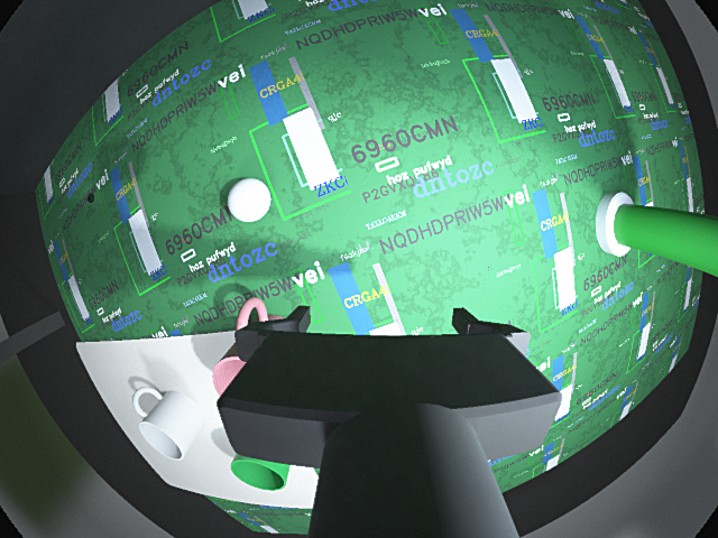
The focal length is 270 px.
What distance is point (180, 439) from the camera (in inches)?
10.15

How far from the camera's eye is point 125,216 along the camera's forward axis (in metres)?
0.259

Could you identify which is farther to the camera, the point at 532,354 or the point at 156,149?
the point at 532,354

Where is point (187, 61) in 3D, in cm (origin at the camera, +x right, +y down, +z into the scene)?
(-21.3, -26.0, 21.2)

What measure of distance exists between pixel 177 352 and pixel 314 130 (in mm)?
336

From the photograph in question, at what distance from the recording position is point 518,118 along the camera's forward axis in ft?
0.764

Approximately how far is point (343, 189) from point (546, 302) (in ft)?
0.940

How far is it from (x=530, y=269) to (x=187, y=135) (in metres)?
0.433

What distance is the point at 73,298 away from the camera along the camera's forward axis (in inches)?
11.45

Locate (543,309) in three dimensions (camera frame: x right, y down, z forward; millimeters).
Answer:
(240, 53, 288)

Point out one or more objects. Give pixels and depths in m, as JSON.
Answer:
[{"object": "ball", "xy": [249, 200], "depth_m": 0.219}, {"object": "mug", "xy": [172, 420], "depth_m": 0.268}]

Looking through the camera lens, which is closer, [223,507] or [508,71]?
[508,71]

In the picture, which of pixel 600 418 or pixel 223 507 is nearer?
pixel 600 418

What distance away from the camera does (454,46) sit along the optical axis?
0.214m

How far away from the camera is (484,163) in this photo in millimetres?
248

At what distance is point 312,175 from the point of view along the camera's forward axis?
25.3cm

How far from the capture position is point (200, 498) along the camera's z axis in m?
1.439

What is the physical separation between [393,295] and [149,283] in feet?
1.037
